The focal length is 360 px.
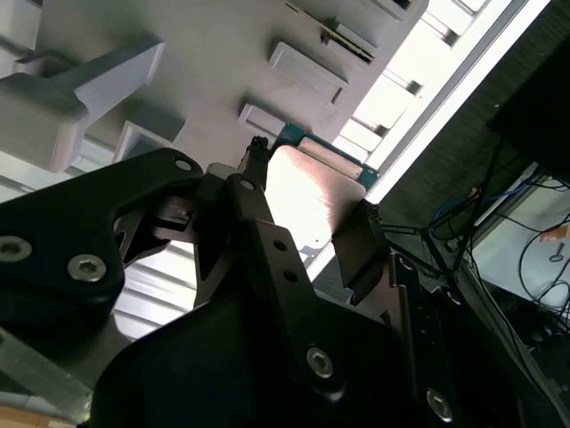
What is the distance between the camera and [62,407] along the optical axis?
60mm

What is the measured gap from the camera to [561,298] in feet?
4.703

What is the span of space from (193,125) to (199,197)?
7.37 inches

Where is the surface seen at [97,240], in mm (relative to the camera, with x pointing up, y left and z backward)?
(-6, 37, -69)

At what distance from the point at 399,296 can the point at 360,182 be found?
0.194ft

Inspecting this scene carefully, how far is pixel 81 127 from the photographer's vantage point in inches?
5.41

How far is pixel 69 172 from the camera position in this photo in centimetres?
30.4

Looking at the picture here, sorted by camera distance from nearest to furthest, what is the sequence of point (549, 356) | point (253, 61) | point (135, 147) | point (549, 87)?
point (253, 61) < point (135, 147) < point (549, 87) < point (549, 356)

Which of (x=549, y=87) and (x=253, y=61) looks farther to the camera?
(x=549, y=87)

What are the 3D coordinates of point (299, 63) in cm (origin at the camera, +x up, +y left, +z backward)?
(10.1, -1.1, -24.0)

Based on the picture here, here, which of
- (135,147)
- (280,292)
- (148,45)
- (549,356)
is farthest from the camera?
(549,356)

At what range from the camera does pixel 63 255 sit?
63 mm

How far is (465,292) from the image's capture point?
103.0cm

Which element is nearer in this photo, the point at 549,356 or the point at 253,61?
the point at 253,61

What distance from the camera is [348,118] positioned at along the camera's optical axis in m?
0.272

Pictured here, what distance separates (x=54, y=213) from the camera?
7.0 cm

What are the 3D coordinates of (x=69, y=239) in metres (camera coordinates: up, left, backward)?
(-0.005, 0.041, -0.067)

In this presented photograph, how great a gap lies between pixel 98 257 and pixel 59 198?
18mm

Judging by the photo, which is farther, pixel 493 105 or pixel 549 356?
pixel 549 356

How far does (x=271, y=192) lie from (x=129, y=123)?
0.140m

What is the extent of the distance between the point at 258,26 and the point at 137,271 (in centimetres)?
26.7

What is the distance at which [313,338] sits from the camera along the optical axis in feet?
0.219

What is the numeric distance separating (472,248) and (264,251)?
54.19 inches
